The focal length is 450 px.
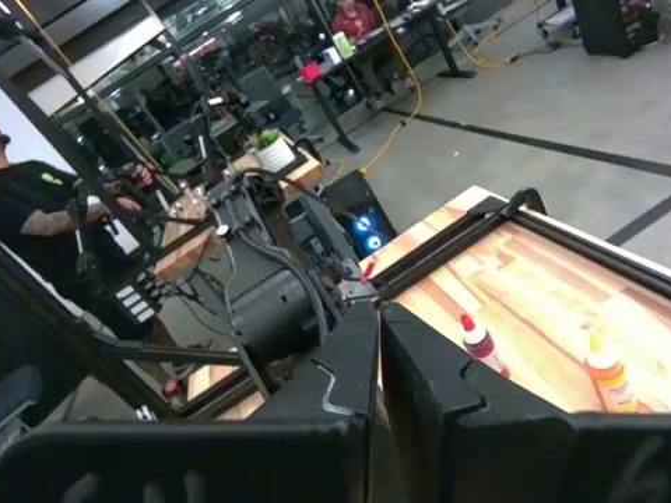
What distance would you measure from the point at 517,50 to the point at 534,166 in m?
2.303

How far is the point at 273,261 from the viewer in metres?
0.356

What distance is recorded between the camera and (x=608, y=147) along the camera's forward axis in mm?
2383

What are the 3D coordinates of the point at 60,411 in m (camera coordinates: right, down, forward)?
(-1.930, 1.125, 3.200)

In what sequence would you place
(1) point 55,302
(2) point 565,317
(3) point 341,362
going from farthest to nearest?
1. (1) point 55,302
2. (2) point 565,317
3. (3) point 341,362

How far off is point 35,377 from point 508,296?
2.715m

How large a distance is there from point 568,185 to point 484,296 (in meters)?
1.893

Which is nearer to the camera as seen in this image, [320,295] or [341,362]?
[341,362]

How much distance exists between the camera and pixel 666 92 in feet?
8.182

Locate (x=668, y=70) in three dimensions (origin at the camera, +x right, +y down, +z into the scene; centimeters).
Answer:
(199.5, -108.3, 265.9)

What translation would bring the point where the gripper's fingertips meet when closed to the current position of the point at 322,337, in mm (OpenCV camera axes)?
(-21, 42, 209)

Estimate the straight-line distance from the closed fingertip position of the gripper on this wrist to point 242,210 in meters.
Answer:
0.340

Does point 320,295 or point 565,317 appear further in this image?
point 565,317

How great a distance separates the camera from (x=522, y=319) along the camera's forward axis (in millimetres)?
648

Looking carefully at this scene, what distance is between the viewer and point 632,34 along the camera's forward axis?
118.26 inches

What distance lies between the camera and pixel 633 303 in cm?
57.3

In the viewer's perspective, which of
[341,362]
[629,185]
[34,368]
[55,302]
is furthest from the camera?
[34,368]

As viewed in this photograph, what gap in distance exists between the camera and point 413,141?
12.910 ft

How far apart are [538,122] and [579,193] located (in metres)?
1.014

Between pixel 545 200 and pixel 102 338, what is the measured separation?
218.0cm

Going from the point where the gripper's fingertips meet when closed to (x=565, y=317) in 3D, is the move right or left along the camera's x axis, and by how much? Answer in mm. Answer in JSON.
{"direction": "right", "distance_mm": 300}

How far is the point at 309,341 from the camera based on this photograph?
0.330 meters

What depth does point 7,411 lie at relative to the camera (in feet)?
7.564

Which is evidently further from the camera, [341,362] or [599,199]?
[599,199]

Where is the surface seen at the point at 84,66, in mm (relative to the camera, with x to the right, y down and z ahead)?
(-2542, -1877, 4583)

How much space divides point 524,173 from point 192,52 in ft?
11.229

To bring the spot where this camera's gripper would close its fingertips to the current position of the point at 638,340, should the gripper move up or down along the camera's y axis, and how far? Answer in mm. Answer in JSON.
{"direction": "down", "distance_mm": 88}
